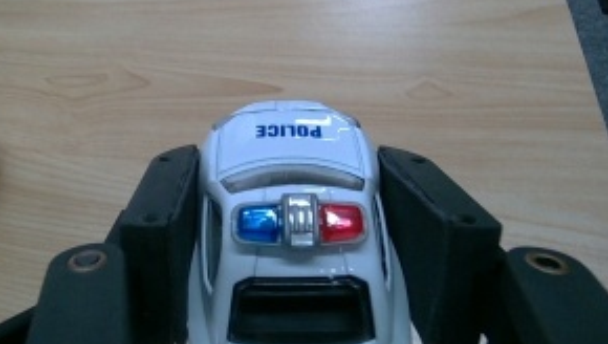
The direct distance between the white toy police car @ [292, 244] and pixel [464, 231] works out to 2.6 centimeters.
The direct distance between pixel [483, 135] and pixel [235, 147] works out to 17.2 centimeters.
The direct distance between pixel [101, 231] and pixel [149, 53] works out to 10.9 centimeters.
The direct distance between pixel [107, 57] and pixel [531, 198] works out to 22.6 centimeters.
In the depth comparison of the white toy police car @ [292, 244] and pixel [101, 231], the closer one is the white toy police car @ [292, 244].
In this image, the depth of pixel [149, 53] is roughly 25.0 centimeters.
